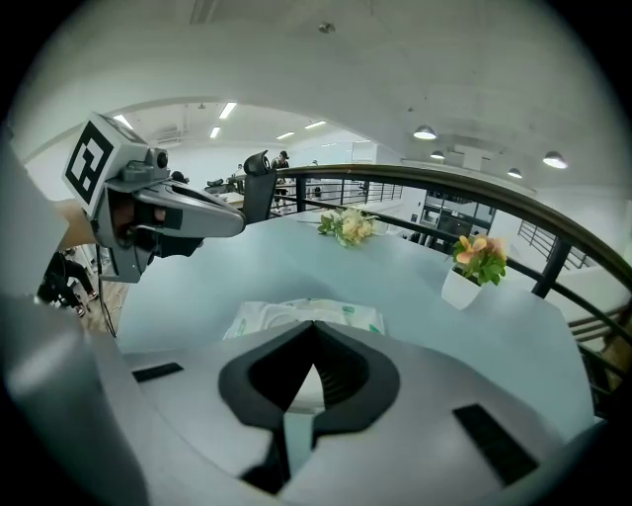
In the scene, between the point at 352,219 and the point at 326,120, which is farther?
the point at 326,120

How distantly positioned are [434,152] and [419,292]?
6.26 meters

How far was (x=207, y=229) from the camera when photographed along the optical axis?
12.1 centimetres

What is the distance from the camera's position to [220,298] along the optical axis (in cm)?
23.3

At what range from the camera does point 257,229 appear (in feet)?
1.82

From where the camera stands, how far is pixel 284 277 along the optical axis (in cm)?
29.9

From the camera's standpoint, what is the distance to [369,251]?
0.41 meters

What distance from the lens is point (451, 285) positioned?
0.22 meters

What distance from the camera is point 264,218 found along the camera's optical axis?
1.02 m

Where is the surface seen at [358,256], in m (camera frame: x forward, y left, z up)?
(0.383, -0.109, -0.019)

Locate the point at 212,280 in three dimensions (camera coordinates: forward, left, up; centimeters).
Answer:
(27.7, 22.4, -6.6)

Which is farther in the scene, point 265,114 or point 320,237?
point 265,114

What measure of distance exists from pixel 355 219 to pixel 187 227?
41.5 centimetres

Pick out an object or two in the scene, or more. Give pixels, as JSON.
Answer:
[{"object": "white sheet", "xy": [310, 388]}]

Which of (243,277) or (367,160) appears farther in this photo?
(367,160)

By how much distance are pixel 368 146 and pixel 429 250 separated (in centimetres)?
527.3

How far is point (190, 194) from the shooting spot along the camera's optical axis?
0.13m

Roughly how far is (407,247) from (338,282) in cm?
29.8
